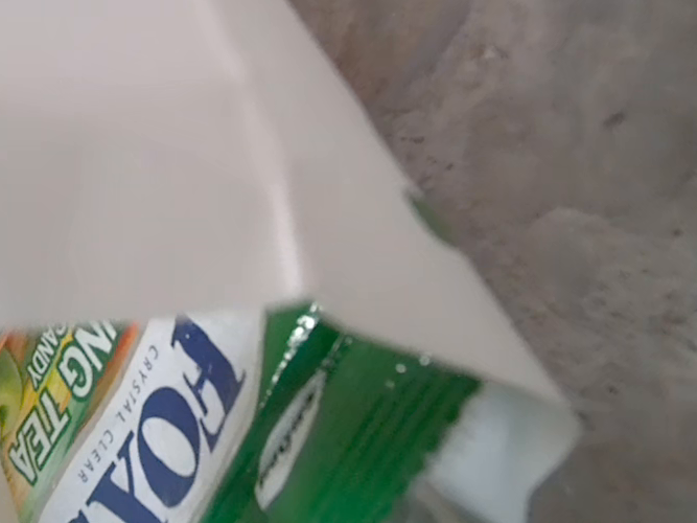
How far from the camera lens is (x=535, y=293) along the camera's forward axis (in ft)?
0.339

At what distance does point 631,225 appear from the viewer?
9.5 centimetres

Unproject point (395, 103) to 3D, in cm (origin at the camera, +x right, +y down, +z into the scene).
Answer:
(0.6, -2.3, 11.6)

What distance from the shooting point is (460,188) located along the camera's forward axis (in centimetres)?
10.9

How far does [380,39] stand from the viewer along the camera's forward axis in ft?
0.382

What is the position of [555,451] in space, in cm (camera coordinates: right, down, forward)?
(2.5, 2.3, 10.3)

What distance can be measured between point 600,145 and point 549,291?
0.018m

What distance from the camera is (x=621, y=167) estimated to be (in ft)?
0.311

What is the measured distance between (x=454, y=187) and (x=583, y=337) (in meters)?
0.026

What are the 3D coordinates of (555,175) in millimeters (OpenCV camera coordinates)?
(25, -10, 100)

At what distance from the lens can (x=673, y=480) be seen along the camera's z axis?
9.4 centimetres

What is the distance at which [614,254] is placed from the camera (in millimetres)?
96

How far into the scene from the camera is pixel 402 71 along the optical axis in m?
0.114

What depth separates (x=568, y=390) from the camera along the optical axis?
0.333 ft
